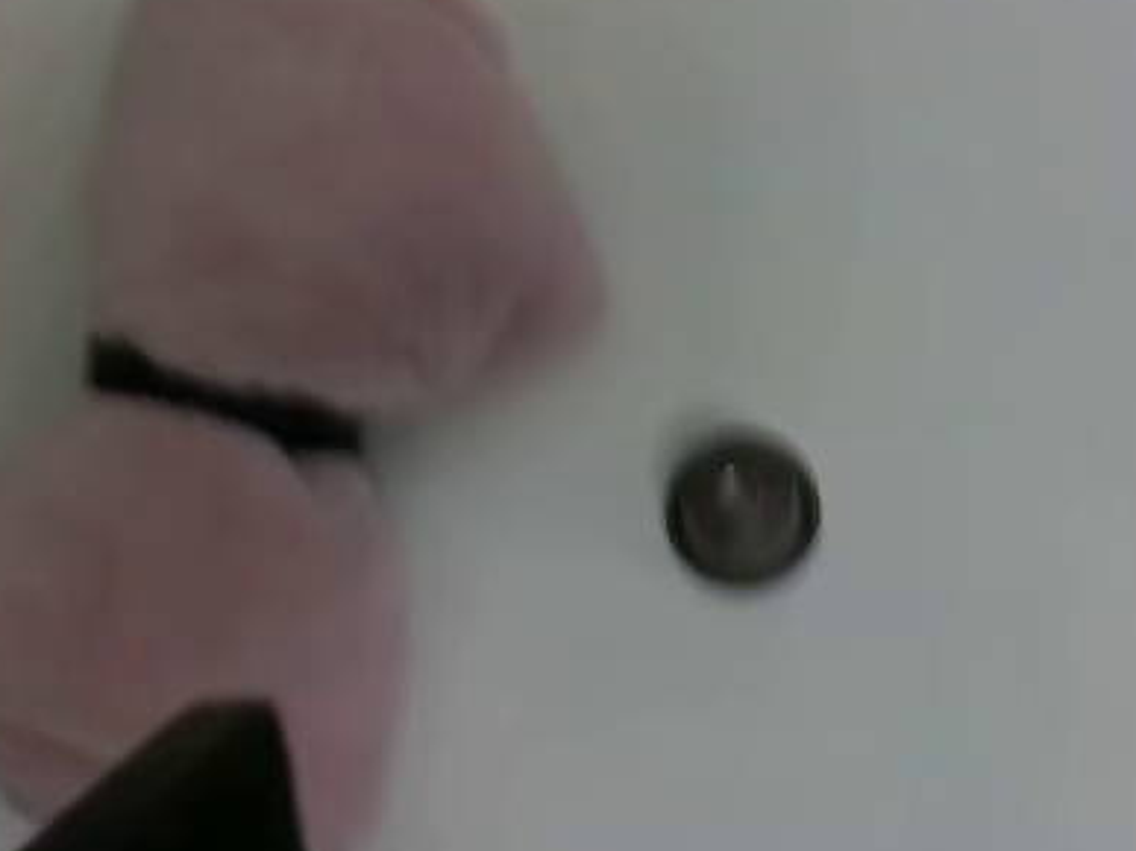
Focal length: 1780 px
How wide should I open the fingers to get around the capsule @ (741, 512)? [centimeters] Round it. Approximately 4 centimeters.
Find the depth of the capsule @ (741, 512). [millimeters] Approximately 403 millimeters.
